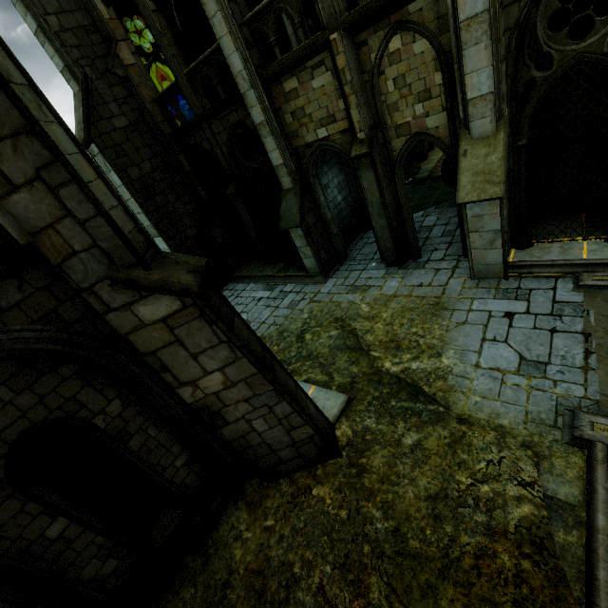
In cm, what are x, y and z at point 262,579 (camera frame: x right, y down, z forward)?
(-62, 411, 455)

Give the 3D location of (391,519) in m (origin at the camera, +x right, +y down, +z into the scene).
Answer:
(1.32, 3.24, 4.58)

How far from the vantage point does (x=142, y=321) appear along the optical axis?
12.1 feet

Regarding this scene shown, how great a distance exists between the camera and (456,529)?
13.8 feet

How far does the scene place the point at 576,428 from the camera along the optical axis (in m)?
4.70

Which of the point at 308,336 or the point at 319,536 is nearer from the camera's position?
the point at 319,536

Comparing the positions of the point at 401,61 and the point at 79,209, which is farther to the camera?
the point at 401,61

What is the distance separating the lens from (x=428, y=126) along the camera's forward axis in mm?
7637

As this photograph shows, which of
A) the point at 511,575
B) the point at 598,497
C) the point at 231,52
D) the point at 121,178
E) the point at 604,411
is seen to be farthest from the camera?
the point at 121,178

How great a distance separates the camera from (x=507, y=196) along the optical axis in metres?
7.55

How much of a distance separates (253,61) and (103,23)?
263 inches

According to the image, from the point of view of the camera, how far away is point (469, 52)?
5.97 metres

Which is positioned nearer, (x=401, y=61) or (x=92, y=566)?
(x=92, y=566)

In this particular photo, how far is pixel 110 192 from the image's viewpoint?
341cm

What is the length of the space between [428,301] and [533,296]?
7.69 ft

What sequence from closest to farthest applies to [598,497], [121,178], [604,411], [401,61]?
[598,497], [604,411], [401,61], [121,178]

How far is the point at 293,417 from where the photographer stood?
196 inches

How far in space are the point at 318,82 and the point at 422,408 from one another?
868 cm

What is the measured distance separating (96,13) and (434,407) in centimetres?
1628

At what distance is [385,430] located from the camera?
232 inches

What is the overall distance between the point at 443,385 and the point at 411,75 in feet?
23.4

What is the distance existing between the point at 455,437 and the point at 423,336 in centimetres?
279

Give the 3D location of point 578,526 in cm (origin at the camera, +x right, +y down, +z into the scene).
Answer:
(361, 294, 401)
